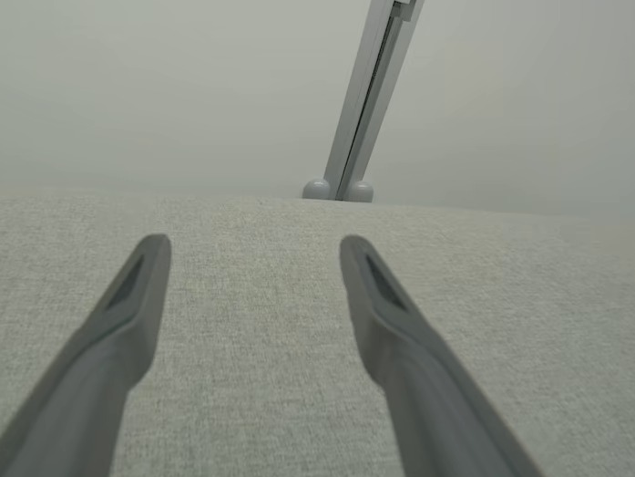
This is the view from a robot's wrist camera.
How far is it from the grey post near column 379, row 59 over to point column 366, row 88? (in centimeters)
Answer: 4.0 cm
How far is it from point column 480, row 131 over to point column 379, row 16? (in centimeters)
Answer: 23.8 cm
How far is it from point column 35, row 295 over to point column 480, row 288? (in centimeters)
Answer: 24.3 cm
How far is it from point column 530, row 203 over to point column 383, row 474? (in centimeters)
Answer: 71.7 cm
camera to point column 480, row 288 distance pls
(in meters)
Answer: 0.280 m
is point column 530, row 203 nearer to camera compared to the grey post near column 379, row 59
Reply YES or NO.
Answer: NO
